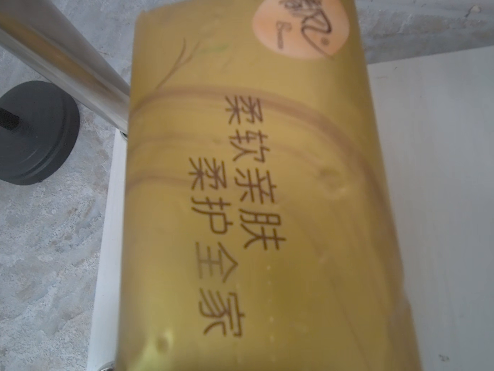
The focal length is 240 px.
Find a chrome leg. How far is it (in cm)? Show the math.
Position in the image: (46, 50)
Opposite edges: (26, 63), (61, 13)
Size in pixels = √((61 − 26)² + (63 − 13)²) = 61 px
Physical size ≈ 2.9 cm
Depth = focal length × physical size / size in pixels = 240 × 2.9 / 61 = 11.4 cm
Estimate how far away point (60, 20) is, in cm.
11.6
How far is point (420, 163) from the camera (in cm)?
13.3
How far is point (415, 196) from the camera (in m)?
0.13
